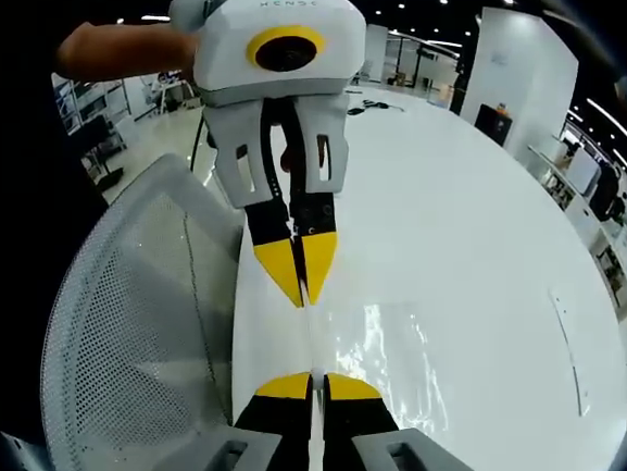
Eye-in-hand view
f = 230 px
Q1. Can you tell how far the spot at x=281, y=318 is from the camera?
Options: 20 in | 10 in
A1. 10 in

Q2. Can you tell how far the spot at x=510, y=292 is from the camera?
Options: 39 in | 21 in | 11 in
A2. 11 in

Q3. Can you tell how far the spot at x=513, y=252 is from the camera?
Options: 13 in | 28 in | 60 in | 6 in
A3. 13 in

Q4. Can you tell how far the spot at x=306, y=174 is from the camera?
Options: 2 in | 5 in
A4. 5 in

Q5. Can you tell how far the spot at x=370, y=281 is from the camera?
Options: 5 in | 1 in | 11 in | 2 in
A5. 11 in

